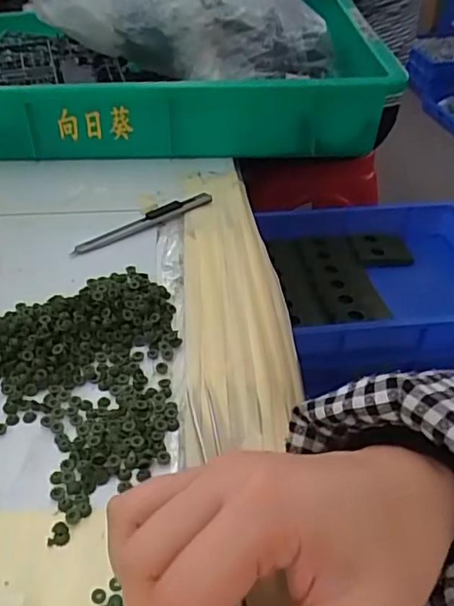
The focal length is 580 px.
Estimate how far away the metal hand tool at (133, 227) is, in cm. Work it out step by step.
Edges: (71, 252), (210, 195)
Actual size across the line of sight ~ 12.3 cm
Size in the image = sqrt((210 - 71)**2 + (252 - 195)**2) = 150 px
Distance from the camera = focal length * actual size / size in the image = 580 * 12.3 / 150 = 47.6 cm
